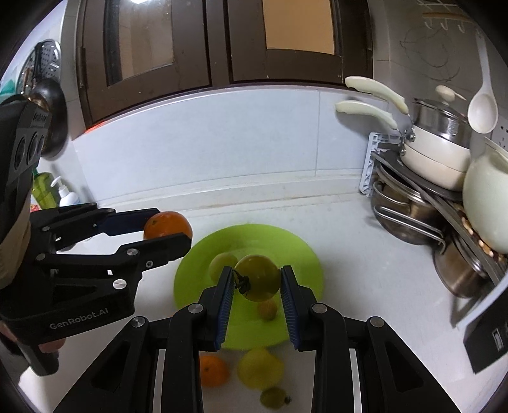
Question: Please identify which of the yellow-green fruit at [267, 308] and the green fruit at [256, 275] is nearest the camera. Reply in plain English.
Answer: the green fruit

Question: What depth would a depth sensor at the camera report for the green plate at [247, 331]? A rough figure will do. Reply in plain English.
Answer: Around 0.21 m.

